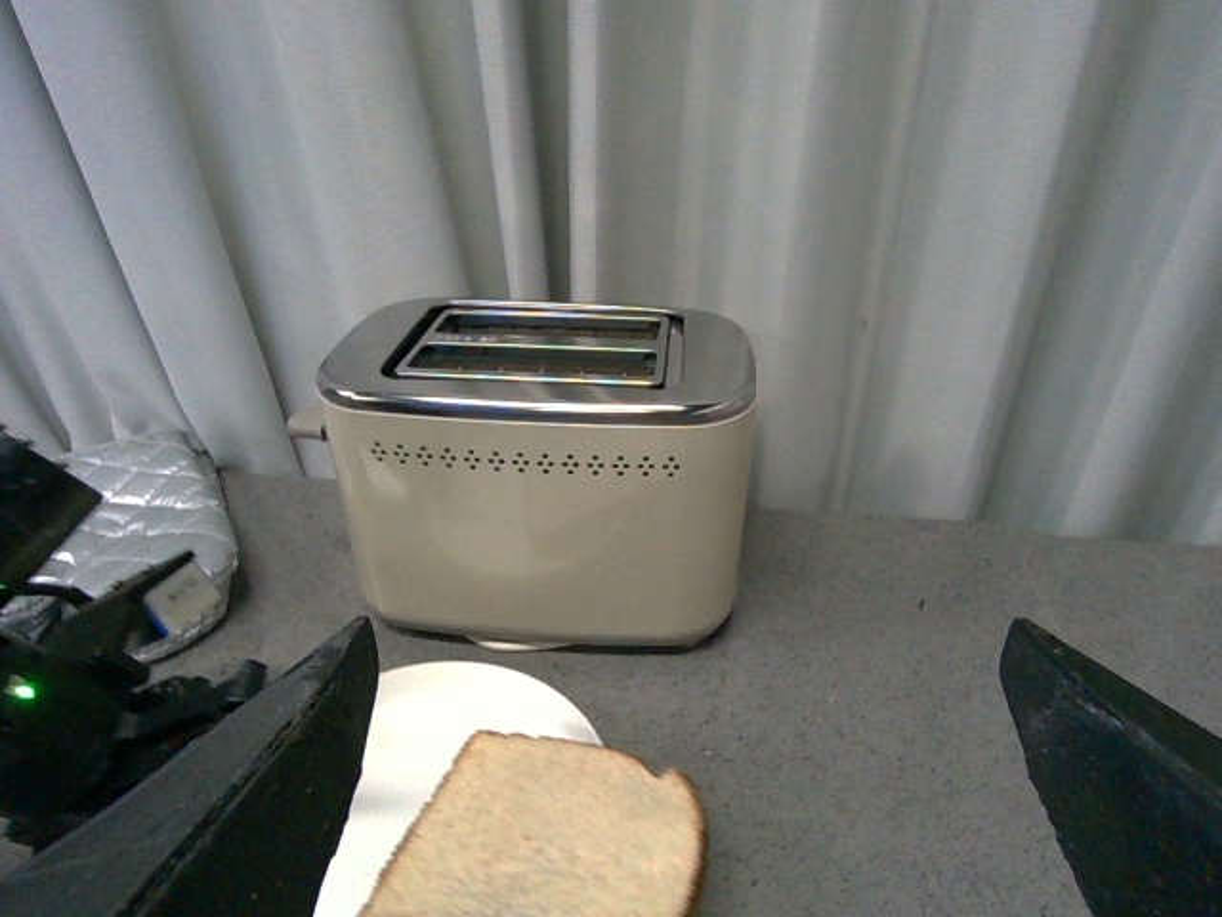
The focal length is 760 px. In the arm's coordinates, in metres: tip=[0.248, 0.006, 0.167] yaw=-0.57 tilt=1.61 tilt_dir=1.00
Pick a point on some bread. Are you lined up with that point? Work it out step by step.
Bread: at (537, 826)
Where the gripper would land, going straight down: below the picture
Gap right in the picture ≈ -0.048 m
Gap up in the picture ≈ 0.155 m
Picture right, in the arm's axes = (cos(yaw), sin(yaw)) = (cos(-0.57), sin(-0.57)) = (0.842, -0.540)
Picture up, in the arm's axes = (-sin(yaw), cos(yaw)) = (0.540, 0.842)
Move = gap right · picture right + gap up · picture up = -0.048 · (0.842, -0.540) + 0.155 · (0.540, 0.842) = (0.043, 0.156) m
Goal = tip + move = (0.248, 0.006) + (0.043, 0.156) = (0.291, 0.162) m
Distance to move = √(0.043² + 0.156²) = 0.162 m
Lined up (within 0.02 m)? 0.162 ≥ 0.02, so no
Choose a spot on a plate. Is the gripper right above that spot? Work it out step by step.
Plate: at (430, 705)
Where the gripper would land, going straight down: below the picture
Gap right in the picture ≈ -0.120 m
Gap up in the picture ≈ 0.250 m
Picture right, in the arm's axes = (cos(yaw), sin(yaw)) = (cos(-0.57), sin(-0.57)) = (0.842, -0.540)
Picture up, in the arm's axes = (-sin(yaw), cos(yaw)) = (0.540, 0.842)
Move = gap right · picture right + gap up · picture up = -0.120 · (0.842, -0.540) + 0.250 · (0.540, 0.842) = (0.034, 0.275) m
Goal = tip + move = (0.248, 0.006) + (0.034, 0.275) = (0.282, 0.281) m
Distance to move = √(0.034² + 0.275²) = 0.277 m
Lined up (within 0.02 m)? 0.277 ≥ 0.02, so no
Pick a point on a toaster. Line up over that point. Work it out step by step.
Toaster: at (545, 457)
Where the gripper would land, going straight down: below the picture
Gap right in the picture ≈ -0.046 m
Gap up in the picture ≈ 0.287 m
Picture right, in the arm's axes = (cos(yaw), sin(yaw)) = (cos(-0.57), sin(-0.57)) = (0.842, -0.540)
Picture up, in the arm's axes = (-sin(yaw), cos(yaw)) = (0.540, 0.842)
Move = gap right · picture right + gap up · picture up = -0.046 · (0.842, -0.540) + 0.287 · (0.540, 0.842) = (0.116, 0.266) m
Goal = tip + move = (0.248, 0.006) + (0.116, 0.266) = (0.364, 0.272) m
Distance to move = √(0.116² + 0.266²) = 0.290 m
Lined up before moving (within 0.02 m)? 0.290 ≥ 0.02, so no
